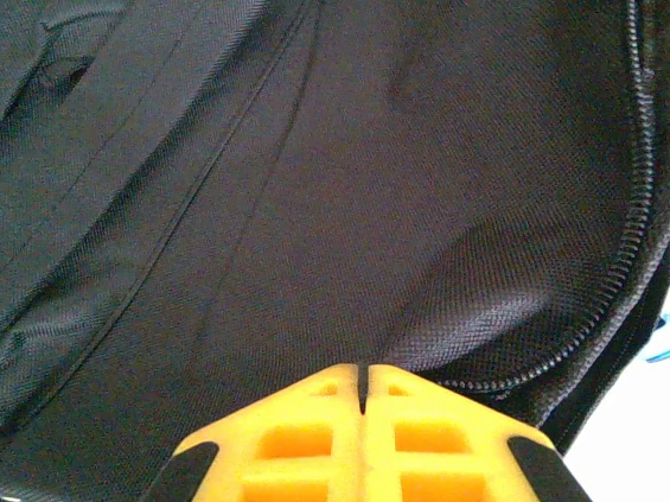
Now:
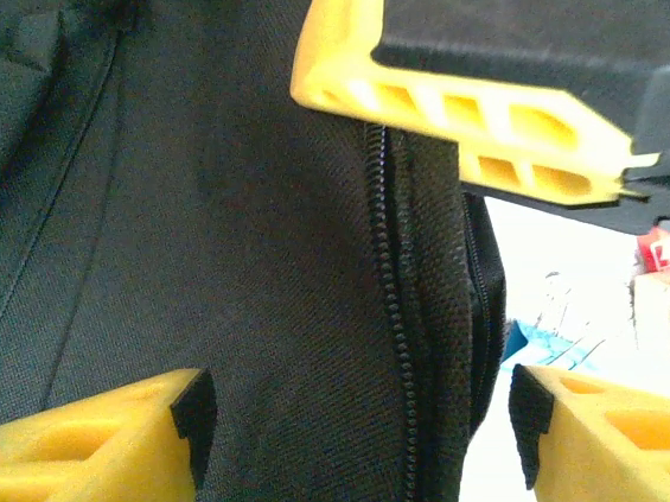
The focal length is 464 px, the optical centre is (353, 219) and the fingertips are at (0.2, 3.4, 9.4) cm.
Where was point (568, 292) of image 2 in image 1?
out of view
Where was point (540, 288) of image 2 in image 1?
out of view
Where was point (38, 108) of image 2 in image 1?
[261, 16]
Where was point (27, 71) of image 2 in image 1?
out of view
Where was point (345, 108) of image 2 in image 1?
out of view
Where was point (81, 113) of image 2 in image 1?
[284, 33]
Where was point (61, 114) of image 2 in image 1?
[270, 29]
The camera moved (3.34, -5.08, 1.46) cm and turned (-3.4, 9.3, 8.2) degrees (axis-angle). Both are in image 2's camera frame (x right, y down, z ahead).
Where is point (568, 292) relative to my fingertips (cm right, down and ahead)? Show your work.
Same point in image 1: out of view, so can't triangulate
Estimated depth ≈ 29.1 cm
Right of the camera = (x − centre x) × depth / focal length = (568 − 353) × 29.1 / 464 = 13.5 cm
Down from the camera = (y − centre y) × depth / focal length = (292 − 219) × 29.1 / 464 = 4.6 cm
Offset = (right, down, depth) − fingertips = (13.5, 4.6, 29.1) − (0.2, 3.4, 9.4) = (13.3, 1.2, 19.7) cm
Between the fingers? no
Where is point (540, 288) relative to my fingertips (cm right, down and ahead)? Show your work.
Same point in image 1: out of view, so can't triangulate
Estimated depth ≈ 28.8 cm
Right of the camera = (x − centre x) × depth / focal length = (540 − 353) × 28.8 / 464 = 11.6 cm
Down from the camera = (y − centre y) × depth / focal length = (288 − 219) × 28.8 / 464 = 4.3 cm
Offset = (right, down, depth) − fingertips = (11.6, 4.3, 28.8) − (0.2, 3.4, 9.4) = (11.4, 0.9, 19.4) cm
Between the fingers? no
